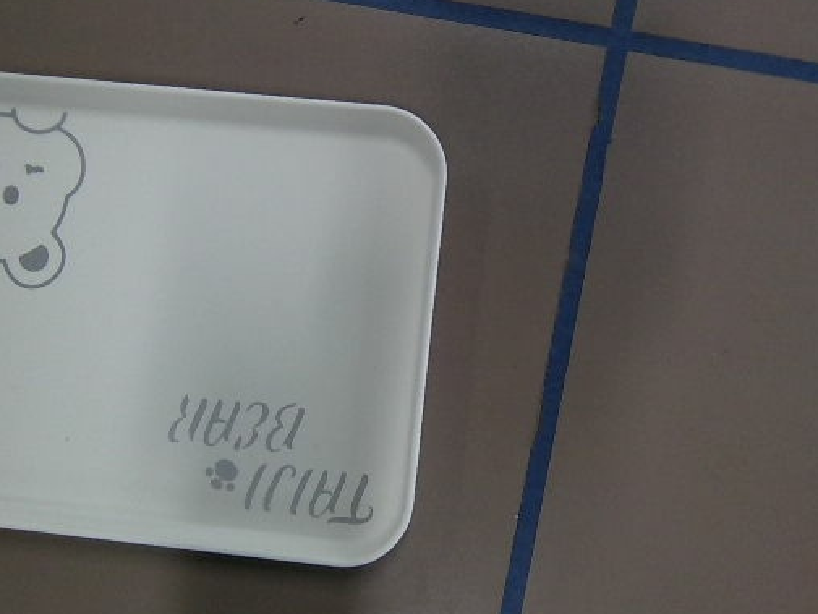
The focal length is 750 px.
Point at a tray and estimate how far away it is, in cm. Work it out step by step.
Location: (166, 290)
Edges: (134, 541), (173, 88)
Span in pixels = √((173 - 134)² + (541 - 88)²) = 455 px
Real span ≈ 22.5 cm
Distance from the camera = focal length · real span / span in pixels = 750 · 22.5 / 455 = 37.1 cm
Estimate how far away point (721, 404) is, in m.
0.364
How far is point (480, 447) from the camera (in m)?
0.366
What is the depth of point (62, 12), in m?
0.383
